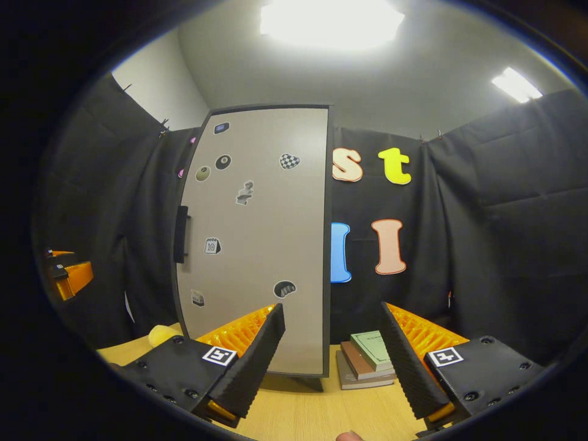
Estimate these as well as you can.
What is the depth value of the point at (x=244, y=174)? Answer: 44 centimeters
Given the point at (x=484, y=141) and the point at (x=402, y=211), return the one farther from the camera. Answer: The point at (x=402, y=211)
Depth to the point at (x=410, y=214), please. Answer: 90 centimeters
Which is at less depth: the point at (x=260, y=131) or the point at (x=318, y=240)? Answer: The point at (x=318, y=240)
depth of the point at (x=424, y=230) Answer: 82 centimeters
